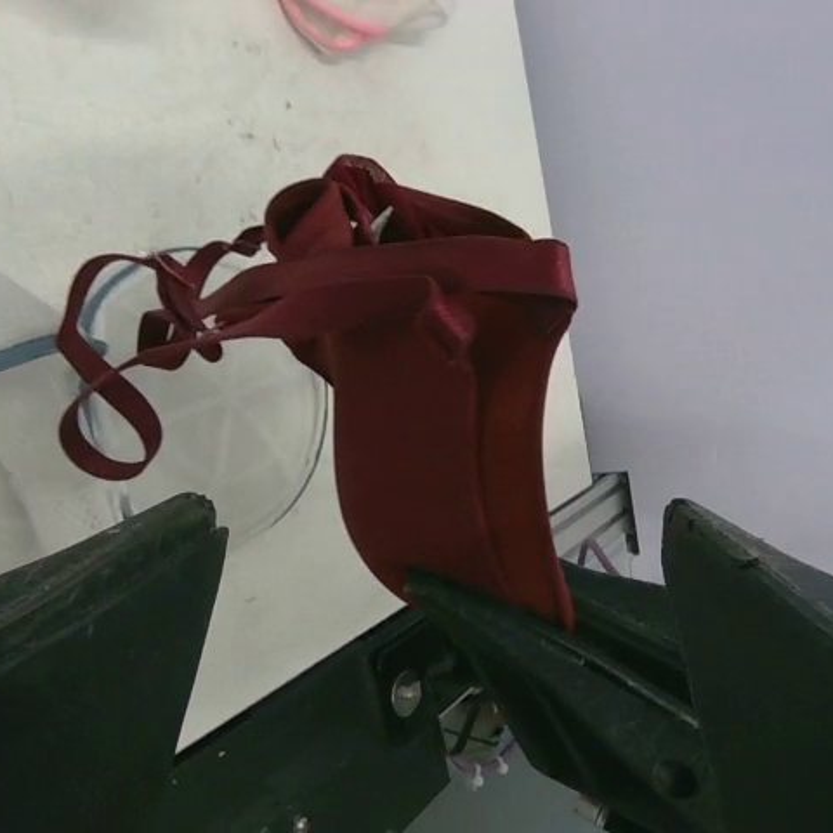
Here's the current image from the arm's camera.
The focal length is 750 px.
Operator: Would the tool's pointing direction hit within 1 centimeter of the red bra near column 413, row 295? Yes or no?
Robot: no
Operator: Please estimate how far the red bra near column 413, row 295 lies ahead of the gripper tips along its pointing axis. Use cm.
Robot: 3.7 centimeters
